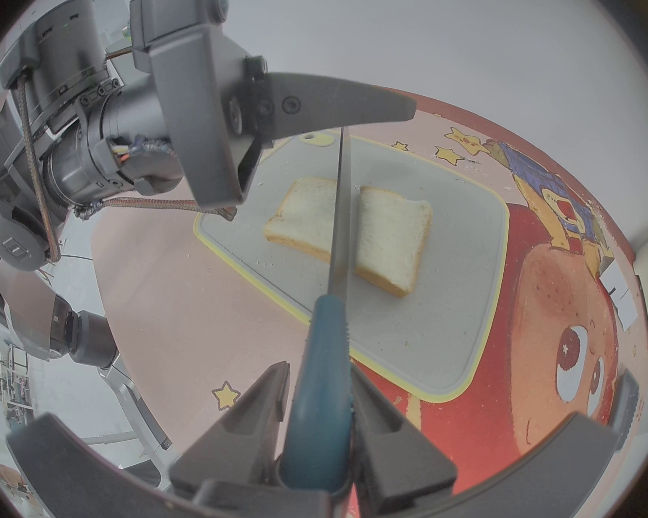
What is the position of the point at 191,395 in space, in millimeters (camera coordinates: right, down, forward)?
(-92, 95, 97)

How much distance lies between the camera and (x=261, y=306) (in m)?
0.125

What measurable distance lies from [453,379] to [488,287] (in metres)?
0.069

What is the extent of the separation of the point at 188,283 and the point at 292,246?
9.5 centimetres

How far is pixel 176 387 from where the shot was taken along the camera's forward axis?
0.099m

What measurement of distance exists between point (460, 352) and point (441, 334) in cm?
1.8

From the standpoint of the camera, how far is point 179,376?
10.3cm

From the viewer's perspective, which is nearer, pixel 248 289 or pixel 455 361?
pixel 455 361

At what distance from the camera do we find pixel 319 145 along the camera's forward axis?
0.204 m

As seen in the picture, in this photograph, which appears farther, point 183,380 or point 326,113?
point 183,380

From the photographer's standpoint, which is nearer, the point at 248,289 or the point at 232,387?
the point at 232,387

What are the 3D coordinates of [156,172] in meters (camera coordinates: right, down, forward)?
(-0.070, -0.038, 0.060)

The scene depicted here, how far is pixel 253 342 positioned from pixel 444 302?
128mm

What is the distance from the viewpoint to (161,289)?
138mm

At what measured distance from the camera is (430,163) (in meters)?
0.177

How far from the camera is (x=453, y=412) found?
0.082 m

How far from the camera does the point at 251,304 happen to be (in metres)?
0.126

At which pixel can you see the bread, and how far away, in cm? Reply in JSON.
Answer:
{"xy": [389, 233], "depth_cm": 12.7}
